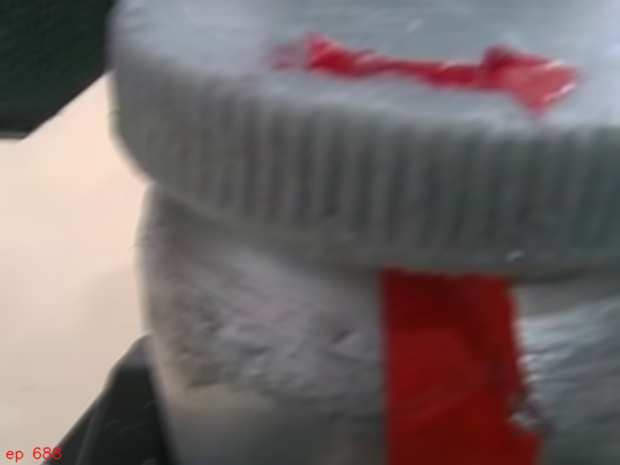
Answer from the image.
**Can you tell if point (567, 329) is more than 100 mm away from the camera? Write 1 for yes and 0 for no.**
0

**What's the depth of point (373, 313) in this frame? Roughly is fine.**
Around 53 mm.

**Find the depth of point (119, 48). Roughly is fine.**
Its depth is about 58 mm.

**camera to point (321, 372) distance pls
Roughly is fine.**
54 mm, roughly.

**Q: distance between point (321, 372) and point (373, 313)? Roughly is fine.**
Looks like 5 mm.

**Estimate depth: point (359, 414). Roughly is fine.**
I'd say 54 mm.

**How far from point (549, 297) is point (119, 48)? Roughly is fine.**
roughly 36 mm

